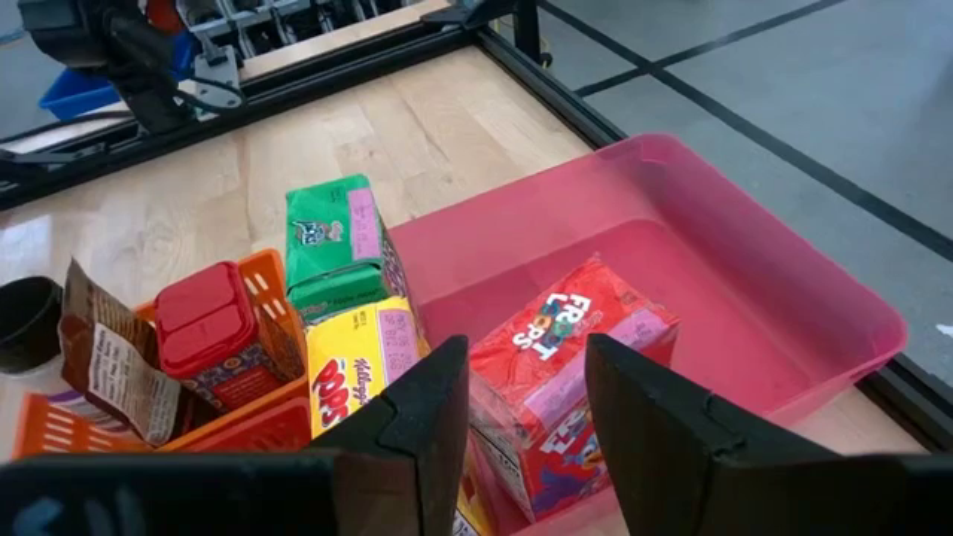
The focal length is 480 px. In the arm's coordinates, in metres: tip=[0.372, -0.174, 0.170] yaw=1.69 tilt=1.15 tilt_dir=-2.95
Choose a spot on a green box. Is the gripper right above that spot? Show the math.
Green box: pixel (343, 262)
Going straight down, the gripper lands at: (541, 444)
Error right in the picture: about -0.075 m
Error up in the picture: about 0.081 m
Picture right, in the arm's axes = (cos(yaw), sin(yaw)) = (cos(1.69), sin(1.69)) = (-0.119, 0.993)
Picture up, in the arm's axes = (-sin(yaw), cos(yaw)) = (-0.993, -0.119)
Move = error right * picture right + error up * picture up = -0.075 * (-0.119, 0.993) + 0.081 * (-0.993, -0.119) = (-0.072, -0.084) m
Target = tip + move = (0.372, -0.174) + (-0.072, -0.084) = (0.300, -0.258) m
Distance to move = sqrt((-0.072)^2 + (-0.084)^2) = 0.111 m
Lined up (within 0.02 m)? 0.111 >= 0.02, so no
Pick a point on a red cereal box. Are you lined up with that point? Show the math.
Red cereal box: pixel (530, 417)
Going straight down, the gripper lands at: (541, 444)
Error right in the picture: about -0.002 m
Error up in the picture: about 0.007 m
Picture right, in the arm's axes = (cos(yaw), sin(yaw)) = (cos(1.69), sin(1.69)) = (-0.119, 0.993)
Picture up, in the arm's axes = (-sin(yaw), cos(yaw)) = (-0.993, -0.119)
Move = error right * picture right + error up * picture up = -0.002 * (-0.119, 0.993) + 0.007 * (-0.993, -0.119) = (-0.007, -0.003) m
Target = tip + move = (0.372, -0.174) + (-0.007, -0.003) = (0.365, -0.177) m
Distance to move = sqrt((-0.007)^2 + (-0.003)^2) = 0.008 m
Lined up (within 0.02 m)? 0.008 < 0.02, so yes
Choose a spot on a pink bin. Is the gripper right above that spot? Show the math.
Pink bin: pixel (789, 329)
Going straight down, the gripper lands at: (541, 444)
Error right in the picture: about 0.141 m
Error up in the picture: about 0.105 m
Picture right, in the arm's axes = (cos(yaw), sin(yaw)) = (cos(1.69), sin(1.69)) = (-0.119, 0.993)
Picture up, in the arm's axes = (-sin(yaw), cos(yaw)) = (-0.993, -0.119)
Move = error right * picture right + error up * picture up = 0.141 * (-0.119, 0.993) + 0.105 * (-0.993, -0.119) = (-0.121, 0.128) m
Target = tip + move = (0.372, -0.174) + (-0.121, 0.128) = (0.251, -0.046) m
Distance to move = sqrt((-0.121)^2 + 0.128^2) = 0.176 m
Lined up (within 0.02 m)? 0.176 >= 0.02, so no
